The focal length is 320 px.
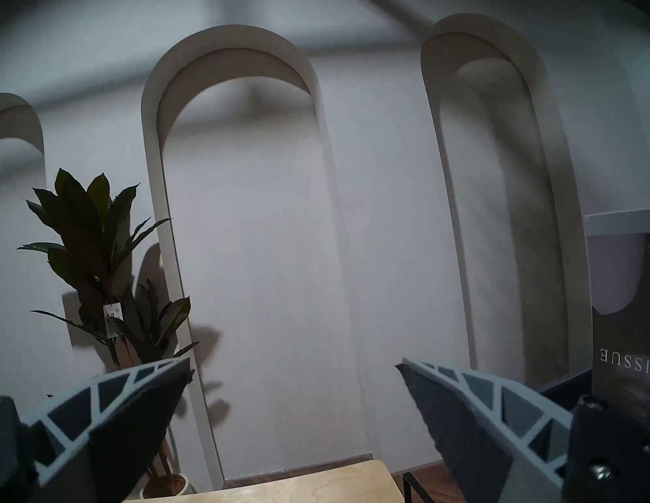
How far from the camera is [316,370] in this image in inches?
60.88

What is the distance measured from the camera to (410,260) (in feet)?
4.72

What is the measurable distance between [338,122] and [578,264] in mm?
1488

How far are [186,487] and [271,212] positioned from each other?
129.2 centimetres

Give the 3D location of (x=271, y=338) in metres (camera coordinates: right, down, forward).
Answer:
(-0.258, 0.427, 1.526)

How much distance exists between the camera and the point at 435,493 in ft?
3.92

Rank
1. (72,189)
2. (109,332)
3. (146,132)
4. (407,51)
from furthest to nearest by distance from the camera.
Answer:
(407,51), (146,132), (109,332), (72,189)

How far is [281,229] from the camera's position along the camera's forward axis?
154.1 centimetres

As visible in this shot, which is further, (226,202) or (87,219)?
(226,202)

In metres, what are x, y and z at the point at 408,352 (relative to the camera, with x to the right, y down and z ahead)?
(0.389, 0.457, 1.425)

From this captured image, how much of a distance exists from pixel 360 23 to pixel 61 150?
150.4 cm

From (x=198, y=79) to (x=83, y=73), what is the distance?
1.791 feet

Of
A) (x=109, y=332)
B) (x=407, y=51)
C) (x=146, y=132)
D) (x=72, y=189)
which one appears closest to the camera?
(x=72, y=189)

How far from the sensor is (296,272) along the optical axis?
1545 mm

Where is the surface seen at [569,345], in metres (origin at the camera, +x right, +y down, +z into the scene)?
(1.463, 0.542, 1.727)

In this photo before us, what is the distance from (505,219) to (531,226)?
175 millimetres

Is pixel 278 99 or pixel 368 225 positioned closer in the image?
pixel 368 225

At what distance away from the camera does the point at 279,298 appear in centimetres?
153.3

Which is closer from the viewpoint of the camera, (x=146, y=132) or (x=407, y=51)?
(x=146, y=132)

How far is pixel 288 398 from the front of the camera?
1.53m

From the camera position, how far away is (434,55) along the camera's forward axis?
5.574ft

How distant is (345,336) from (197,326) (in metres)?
0.74

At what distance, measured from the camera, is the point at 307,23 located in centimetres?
140.9
